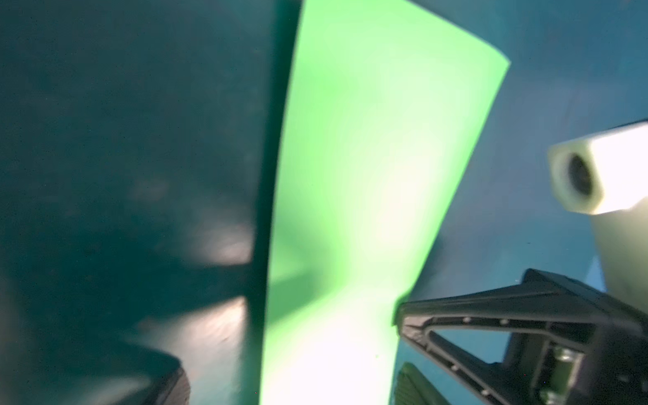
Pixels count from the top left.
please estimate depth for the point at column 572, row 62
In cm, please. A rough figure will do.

21 centimetres

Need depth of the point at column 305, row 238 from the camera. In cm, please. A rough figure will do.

11 centimetres

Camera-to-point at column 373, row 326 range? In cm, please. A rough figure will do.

15 centimetres

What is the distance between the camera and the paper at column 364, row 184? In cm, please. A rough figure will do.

11 centimetres

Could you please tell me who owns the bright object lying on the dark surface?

Sorry, the photo can't show that.

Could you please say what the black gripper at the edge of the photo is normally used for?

It is normally used for grasping and holding objects.

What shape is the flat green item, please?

It looks like a long rectangle, seen at an angle.

